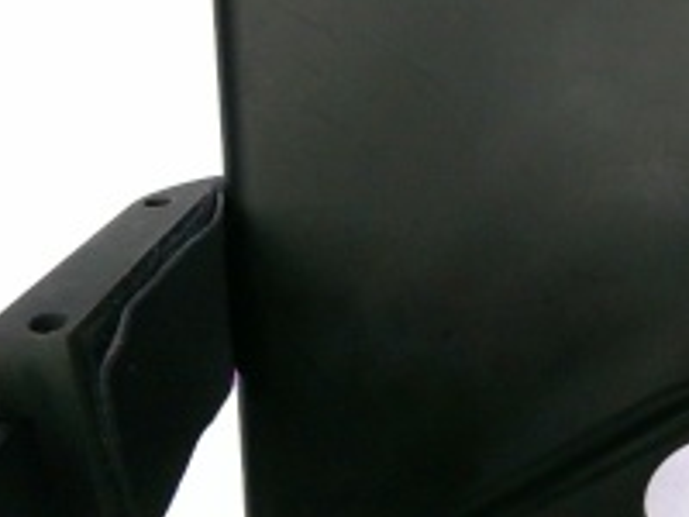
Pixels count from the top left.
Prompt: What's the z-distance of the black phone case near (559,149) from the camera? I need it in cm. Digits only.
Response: 7.4

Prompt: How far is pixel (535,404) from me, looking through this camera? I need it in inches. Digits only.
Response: 3.2

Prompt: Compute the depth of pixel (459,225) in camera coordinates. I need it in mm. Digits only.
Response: 77

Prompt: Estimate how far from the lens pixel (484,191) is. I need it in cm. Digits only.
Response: 7.6

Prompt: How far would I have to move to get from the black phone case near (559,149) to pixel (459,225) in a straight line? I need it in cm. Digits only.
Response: 1.3

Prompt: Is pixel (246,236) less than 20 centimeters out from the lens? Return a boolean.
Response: true

